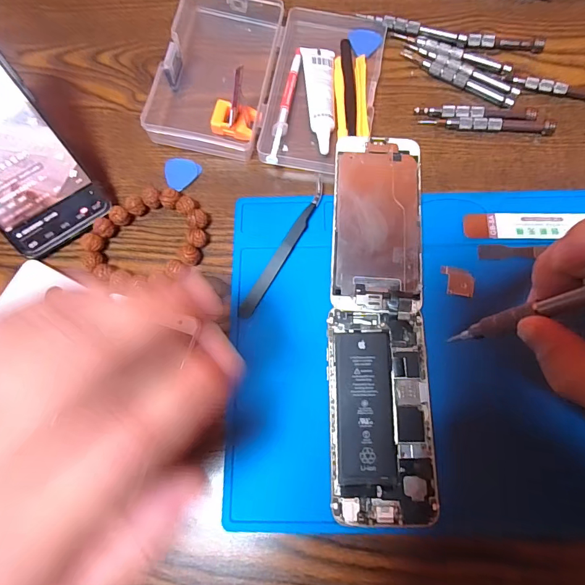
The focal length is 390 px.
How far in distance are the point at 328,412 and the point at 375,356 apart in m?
0.048

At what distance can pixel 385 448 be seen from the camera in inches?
10.14

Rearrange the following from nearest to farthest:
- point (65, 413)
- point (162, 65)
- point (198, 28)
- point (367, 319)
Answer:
point (65, 413)
point (367, 319)
point (162, 65)
point (198, 28)

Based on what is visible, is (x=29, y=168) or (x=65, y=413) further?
(x=29, y=168)

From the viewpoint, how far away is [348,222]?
0.923ft

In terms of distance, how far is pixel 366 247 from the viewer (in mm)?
278

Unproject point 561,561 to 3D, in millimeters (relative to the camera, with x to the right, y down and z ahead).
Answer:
(168, 166, 249)

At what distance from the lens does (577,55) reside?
31.5cm

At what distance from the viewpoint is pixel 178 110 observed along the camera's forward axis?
327mm

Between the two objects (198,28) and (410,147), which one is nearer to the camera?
(410,147)

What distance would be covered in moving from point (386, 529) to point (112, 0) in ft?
1.650

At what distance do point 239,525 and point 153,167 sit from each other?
0.270m

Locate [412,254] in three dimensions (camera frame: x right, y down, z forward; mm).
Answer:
(87, -28, 275)

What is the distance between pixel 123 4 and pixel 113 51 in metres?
0.060

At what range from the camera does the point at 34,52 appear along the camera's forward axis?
0.354m

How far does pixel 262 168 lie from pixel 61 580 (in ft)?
0.883

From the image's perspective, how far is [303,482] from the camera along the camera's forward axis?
10.13 inches

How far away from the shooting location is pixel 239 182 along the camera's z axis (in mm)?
313

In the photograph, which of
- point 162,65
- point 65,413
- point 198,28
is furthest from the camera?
point 198,28

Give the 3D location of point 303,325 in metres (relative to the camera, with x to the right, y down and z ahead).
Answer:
(0.008, 0.022, 0.277)

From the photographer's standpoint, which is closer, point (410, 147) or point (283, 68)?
point (410, 147)

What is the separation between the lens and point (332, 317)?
0.275 m

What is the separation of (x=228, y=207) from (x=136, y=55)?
0.177 meters
